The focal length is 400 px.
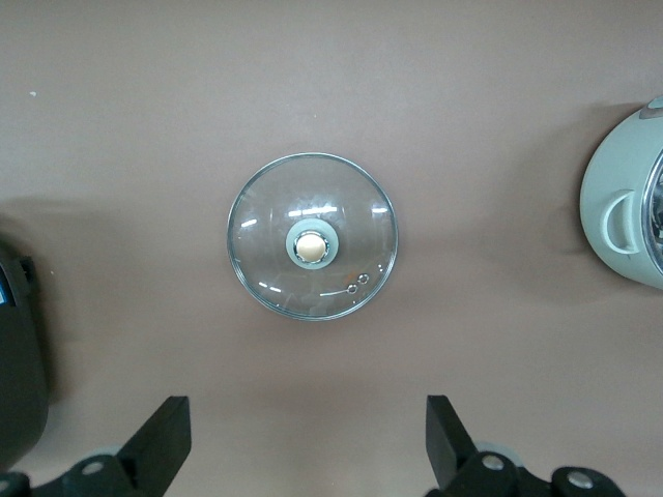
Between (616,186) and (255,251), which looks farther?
(255,251)

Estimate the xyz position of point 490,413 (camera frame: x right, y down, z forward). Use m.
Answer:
(0.242, 0.250, 0.621)

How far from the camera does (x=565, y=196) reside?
556 millimetres

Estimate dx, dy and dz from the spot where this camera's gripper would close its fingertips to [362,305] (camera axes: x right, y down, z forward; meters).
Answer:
(0.049, 0.014, 0.412)

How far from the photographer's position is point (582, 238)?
568 millimetres

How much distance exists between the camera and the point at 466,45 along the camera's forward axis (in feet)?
1.698

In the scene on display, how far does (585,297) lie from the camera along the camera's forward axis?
58.5cm

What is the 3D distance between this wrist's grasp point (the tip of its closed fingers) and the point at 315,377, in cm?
46.4

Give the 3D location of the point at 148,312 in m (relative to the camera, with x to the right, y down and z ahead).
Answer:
(-0.275, 0.087, 0.590)

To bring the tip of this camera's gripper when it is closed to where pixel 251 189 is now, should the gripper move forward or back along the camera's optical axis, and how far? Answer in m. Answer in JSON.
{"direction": "forward", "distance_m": 0.390}

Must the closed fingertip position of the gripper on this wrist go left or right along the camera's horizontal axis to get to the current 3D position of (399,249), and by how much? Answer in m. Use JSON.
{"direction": "right", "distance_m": 0.102}

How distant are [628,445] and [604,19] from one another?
630mm

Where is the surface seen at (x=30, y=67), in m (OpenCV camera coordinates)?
(-0.400, -0.244, 0.524)

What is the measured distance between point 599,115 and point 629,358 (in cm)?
36.4

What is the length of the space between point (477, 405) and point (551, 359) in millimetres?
132

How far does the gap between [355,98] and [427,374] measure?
0.412 meters

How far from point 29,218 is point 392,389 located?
583mm

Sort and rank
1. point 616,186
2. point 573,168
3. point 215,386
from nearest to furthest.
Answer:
1. point 616,186
2. point 573,168
3. point 215,386

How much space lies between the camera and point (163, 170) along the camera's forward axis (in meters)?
0.550

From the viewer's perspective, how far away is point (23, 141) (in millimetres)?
543

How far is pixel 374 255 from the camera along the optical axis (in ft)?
1.880

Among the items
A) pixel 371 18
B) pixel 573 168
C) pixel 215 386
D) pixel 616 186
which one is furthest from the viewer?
pixel 215 386

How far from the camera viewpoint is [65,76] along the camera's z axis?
526mm

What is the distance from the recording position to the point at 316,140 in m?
0.542

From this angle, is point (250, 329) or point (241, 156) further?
point (250, 329)

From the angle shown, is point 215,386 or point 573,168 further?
point 215,386

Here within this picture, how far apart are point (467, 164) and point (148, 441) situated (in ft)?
1.713
